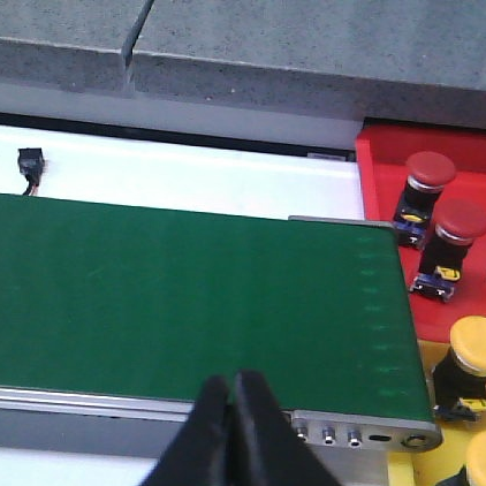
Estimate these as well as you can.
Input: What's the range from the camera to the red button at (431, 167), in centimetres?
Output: 43.6
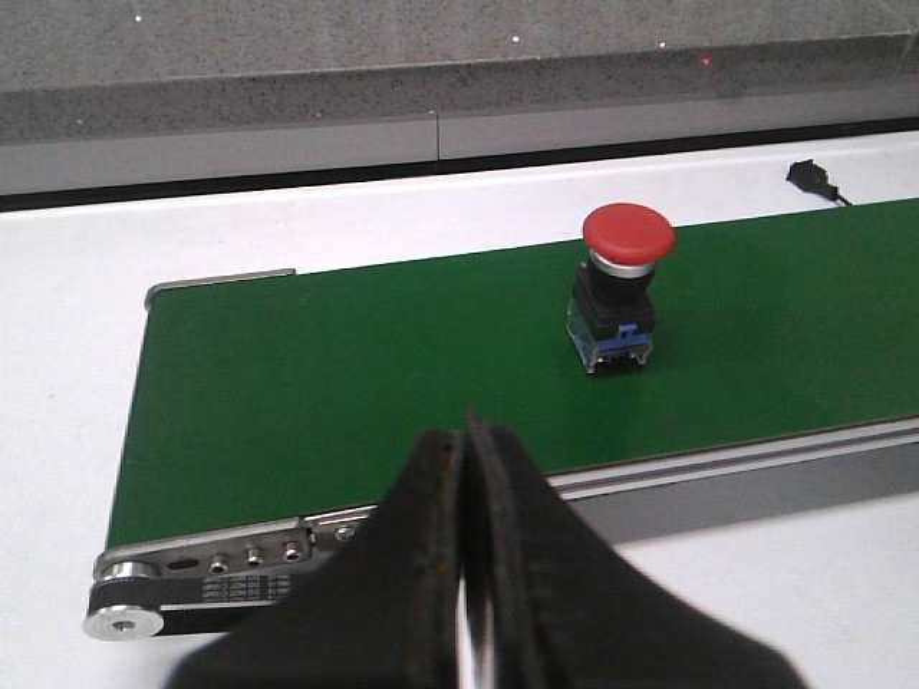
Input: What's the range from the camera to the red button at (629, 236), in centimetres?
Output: 28.2
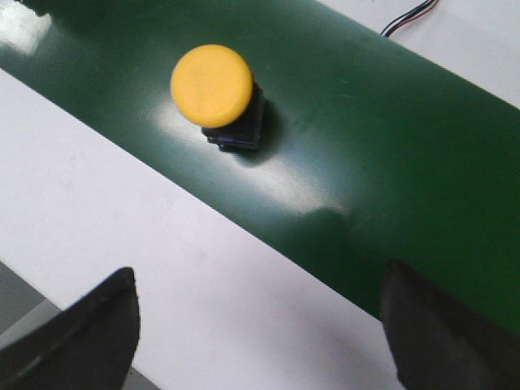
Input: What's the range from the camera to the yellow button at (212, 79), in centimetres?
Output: 18.2
